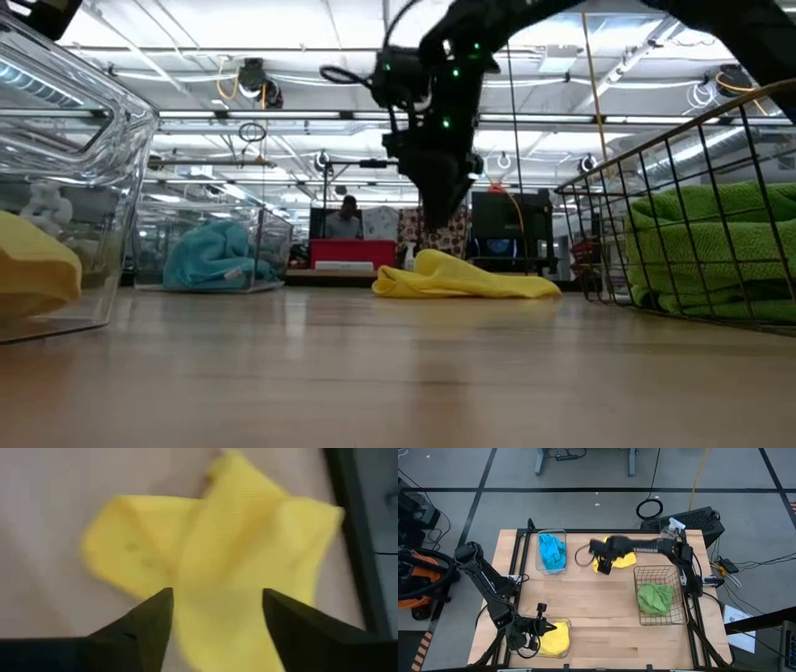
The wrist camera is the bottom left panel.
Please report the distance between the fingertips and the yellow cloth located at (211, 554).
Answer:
0.065 metres
